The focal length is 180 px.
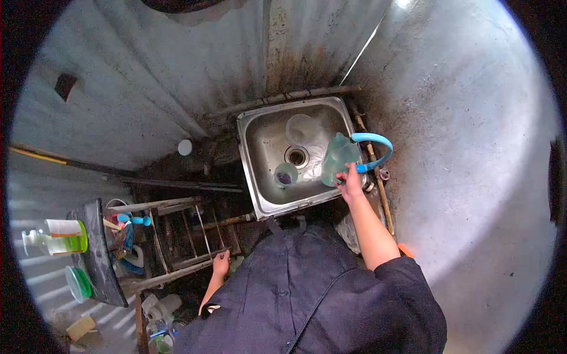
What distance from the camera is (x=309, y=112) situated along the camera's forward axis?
2.427 ft

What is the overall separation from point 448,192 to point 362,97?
538 millimetres

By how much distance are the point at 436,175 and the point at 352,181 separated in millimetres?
299

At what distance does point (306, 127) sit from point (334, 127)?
13.5 cm

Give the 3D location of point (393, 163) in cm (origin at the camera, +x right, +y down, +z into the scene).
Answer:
(45.1, -7.0, 65.4)

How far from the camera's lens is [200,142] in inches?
36.13

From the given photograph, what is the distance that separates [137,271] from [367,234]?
0.77 metres

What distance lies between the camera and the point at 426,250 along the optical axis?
0.51 m

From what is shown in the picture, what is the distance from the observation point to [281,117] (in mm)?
757

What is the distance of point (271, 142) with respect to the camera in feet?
2.60

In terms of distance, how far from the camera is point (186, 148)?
0.91m

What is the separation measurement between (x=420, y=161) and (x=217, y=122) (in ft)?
2.98

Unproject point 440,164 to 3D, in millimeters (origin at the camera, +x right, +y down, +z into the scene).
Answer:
(482, -52, 408)

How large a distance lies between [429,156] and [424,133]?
0.08 m

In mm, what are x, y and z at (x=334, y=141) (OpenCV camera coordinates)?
(173, -134, 600)

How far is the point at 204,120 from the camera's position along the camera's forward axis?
815 millimetres

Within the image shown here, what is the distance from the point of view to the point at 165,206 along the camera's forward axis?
0.62 m

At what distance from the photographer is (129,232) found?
412 mm
